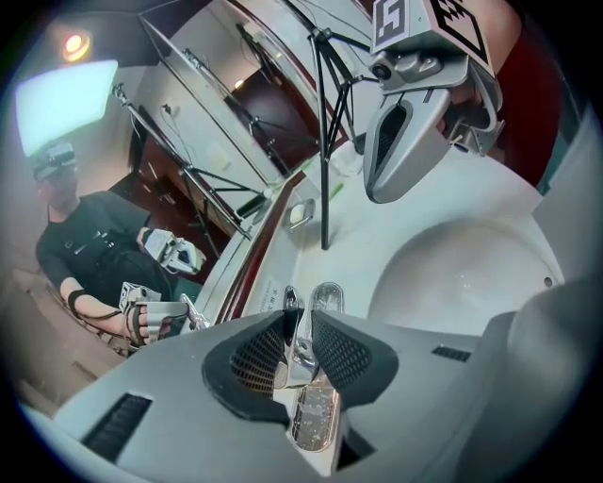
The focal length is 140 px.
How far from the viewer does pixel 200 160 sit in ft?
2.279

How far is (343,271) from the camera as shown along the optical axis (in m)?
0.268

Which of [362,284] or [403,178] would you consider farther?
[362,284]

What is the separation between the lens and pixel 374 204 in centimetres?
34.0

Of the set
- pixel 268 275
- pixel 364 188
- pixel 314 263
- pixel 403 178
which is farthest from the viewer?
pixel 364 188

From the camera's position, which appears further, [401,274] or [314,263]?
[314,263]

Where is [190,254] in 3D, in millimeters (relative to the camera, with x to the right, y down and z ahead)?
(-320, 43, 356)

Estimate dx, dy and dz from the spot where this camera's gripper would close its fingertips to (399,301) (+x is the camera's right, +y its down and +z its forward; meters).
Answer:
(0.140, 0.038, 0.065)

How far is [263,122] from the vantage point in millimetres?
573

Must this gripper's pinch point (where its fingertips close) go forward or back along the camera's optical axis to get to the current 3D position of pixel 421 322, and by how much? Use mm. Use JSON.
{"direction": "forward", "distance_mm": 29}

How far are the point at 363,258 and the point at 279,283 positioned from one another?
0.175 metres

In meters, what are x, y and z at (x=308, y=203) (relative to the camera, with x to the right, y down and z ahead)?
(0.022, -0.093, 0.357)

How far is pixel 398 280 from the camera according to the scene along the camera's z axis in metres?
0.195

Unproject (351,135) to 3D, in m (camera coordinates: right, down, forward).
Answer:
(0.211, -0.423, 0.482)

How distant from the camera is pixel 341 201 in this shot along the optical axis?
437 millimetres

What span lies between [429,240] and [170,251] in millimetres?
633

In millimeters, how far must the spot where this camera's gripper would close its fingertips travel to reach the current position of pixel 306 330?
155

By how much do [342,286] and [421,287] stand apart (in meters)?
0.131

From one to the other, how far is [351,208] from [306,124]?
1.759 feet

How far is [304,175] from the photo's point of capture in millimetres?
462

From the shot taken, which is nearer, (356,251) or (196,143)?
(356,251)

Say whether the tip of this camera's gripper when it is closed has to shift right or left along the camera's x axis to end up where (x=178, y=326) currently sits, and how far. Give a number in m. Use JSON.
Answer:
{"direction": "left", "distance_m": 0.554}

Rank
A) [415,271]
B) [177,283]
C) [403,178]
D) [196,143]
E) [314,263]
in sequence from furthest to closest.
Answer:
[196,143] → [177,283] → [314,263] → [415,271] → [403,178]

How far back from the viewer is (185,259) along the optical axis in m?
0.364

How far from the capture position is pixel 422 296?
158 millimetres

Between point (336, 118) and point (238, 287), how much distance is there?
37.4 centimetres

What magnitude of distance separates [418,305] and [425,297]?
0.049 feet
